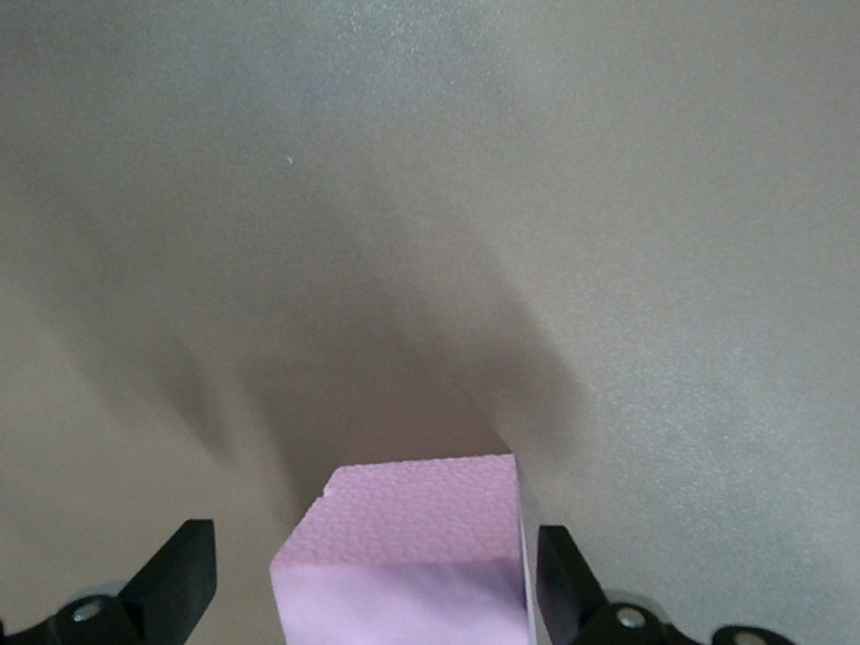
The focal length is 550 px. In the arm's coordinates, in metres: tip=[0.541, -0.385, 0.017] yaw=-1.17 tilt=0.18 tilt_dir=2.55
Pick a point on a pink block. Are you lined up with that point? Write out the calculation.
Pink block: at (399, 572)
Where the gripper would land: (377, 552)
Offset right in the picture ≈ 0.014 m
Offset up in the picture ≈ 0.017 m (measured in the arm's xy plane; from this camera angle, the point appears below the landing spot)
Picture right, in the arm's axes = (cos(yaw), sin(yaw)) = (cos(-1.17), sin(-1.17)) = (0.390, -0.921)
Picture up, in the arm's axes = (-sin(yaw), cos(yaw)) = (0.921, 0.390)
Move = offset right · picture right + offset up · picture up = 0.014 · (0.390, -0.921) + 0.017 · (0.921, 0.390) = (0.021, -0.006) m
New position = tip + move = (0.541, -0.385) + (0.021, -0.006) = (0.562, -0.391) m
Distance to move = √(0.021² + (-0.006)²) = 0.022 m
Lined up (within 0.02 m)? 0.022 ≥ 0.02, so no
